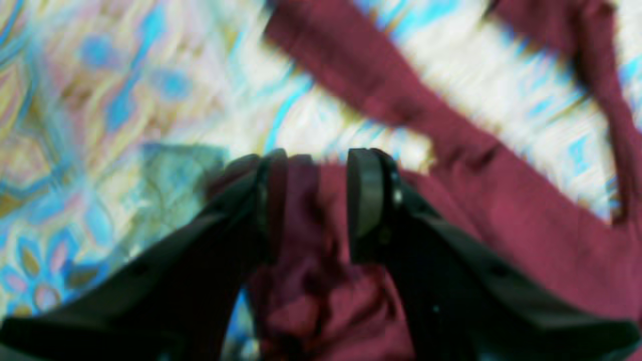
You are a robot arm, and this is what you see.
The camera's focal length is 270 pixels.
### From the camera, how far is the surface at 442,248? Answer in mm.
69 millimetres or so.

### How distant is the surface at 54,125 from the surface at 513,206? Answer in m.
That's roughly 0.289 metres.

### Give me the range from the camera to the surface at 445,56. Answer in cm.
17.6 centimetres, roughly.

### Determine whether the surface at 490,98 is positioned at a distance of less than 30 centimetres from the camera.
Yep

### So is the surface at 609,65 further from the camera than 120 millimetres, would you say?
Yep

